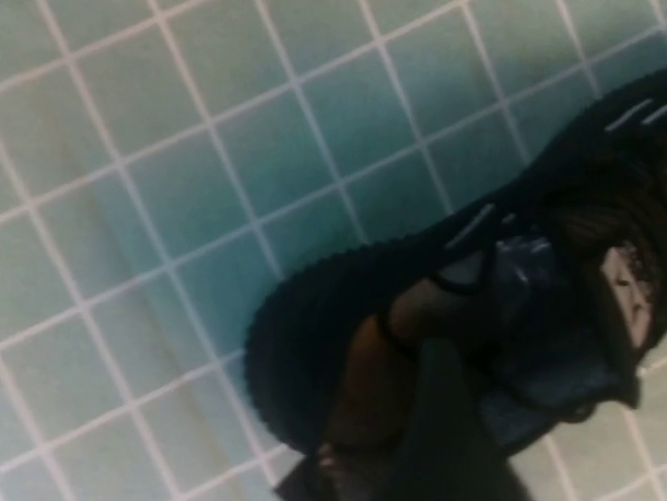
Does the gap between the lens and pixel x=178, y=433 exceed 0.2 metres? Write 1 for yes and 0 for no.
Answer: 1
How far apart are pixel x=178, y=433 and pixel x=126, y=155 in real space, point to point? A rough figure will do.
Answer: about 0.12 metres
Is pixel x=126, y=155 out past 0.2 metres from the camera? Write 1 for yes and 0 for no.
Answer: 1
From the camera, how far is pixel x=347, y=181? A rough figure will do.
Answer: about 0.29 metres
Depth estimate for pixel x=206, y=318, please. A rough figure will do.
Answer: about 0.29 metres
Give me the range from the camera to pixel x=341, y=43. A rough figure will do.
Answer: about 0.29 metres
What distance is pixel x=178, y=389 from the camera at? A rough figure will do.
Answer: about 0.29 metres
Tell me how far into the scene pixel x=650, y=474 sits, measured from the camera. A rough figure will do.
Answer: about 0.32 metres
